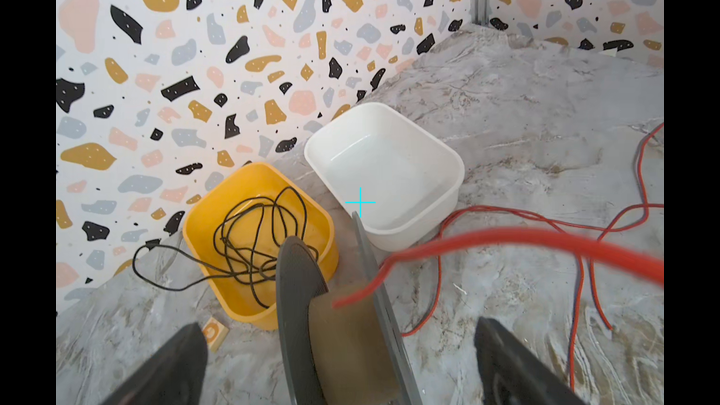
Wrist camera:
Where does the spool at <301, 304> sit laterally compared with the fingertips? 2.9 cm to the left
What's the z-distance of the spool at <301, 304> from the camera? 25.0 cm
